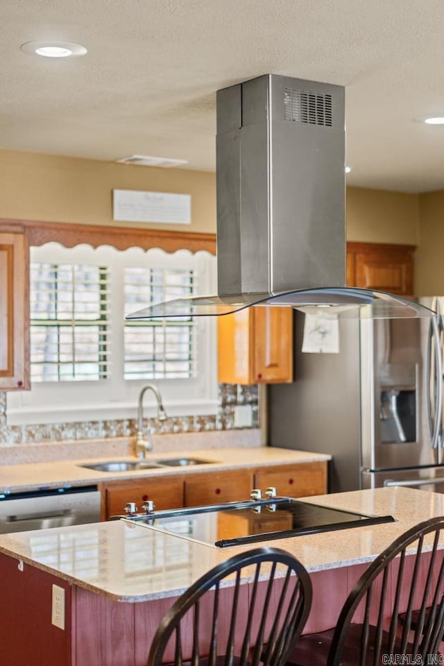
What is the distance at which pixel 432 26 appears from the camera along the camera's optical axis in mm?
2855

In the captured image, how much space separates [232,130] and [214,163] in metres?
1.67

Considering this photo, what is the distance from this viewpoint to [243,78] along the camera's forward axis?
340 cm

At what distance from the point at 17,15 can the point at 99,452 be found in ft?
9.43

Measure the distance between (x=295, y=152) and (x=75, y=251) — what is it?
6.89ft

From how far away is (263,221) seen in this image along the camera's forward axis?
11.0ft

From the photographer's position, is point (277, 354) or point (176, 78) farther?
point (277, 354)

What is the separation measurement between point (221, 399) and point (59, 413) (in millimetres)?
1101

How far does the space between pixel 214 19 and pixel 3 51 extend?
787 millimetres

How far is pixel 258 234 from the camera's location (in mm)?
3359

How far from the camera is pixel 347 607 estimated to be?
2449 millimetres

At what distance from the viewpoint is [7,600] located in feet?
9.45

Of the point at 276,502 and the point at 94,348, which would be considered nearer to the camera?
the point at 276,502

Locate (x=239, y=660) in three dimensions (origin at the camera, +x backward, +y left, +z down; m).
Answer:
(-2.46, -0.05, 0.89)

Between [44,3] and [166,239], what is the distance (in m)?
2.68

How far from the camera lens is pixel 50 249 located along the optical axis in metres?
5.07

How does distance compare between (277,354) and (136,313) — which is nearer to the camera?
(136,313)

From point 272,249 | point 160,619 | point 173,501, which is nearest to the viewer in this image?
point 160,619

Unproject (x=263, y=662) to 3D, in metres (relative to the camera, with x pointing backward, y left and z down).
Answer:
(-2.59, -0.12, 0.95)

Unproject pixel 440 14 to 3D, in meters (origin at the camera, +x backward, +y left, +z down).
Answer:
(-2.76, -0.67, -0.97)

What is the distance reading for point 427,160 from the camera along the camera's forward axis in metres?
5.06

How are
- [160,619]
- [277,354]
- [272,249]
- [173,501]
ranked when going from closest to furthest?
[160,619]
[272,249]
[173,501]
[277,354]

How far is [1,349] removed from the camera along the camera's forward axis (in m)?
4.67
